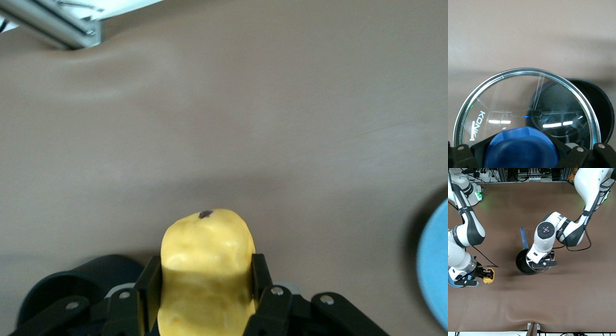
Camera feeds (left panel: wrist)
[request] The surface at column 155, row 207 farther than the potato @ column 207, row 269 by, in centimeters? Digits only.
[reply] 23.9
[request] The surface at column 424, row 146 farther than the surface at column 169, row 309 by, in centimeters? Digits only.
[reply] 15.4
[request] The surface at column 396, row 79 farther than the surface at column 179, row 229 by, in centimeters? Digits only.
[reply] 14.9
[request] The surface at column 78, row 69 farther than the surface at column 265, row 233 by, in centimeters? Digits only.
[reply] 6.6
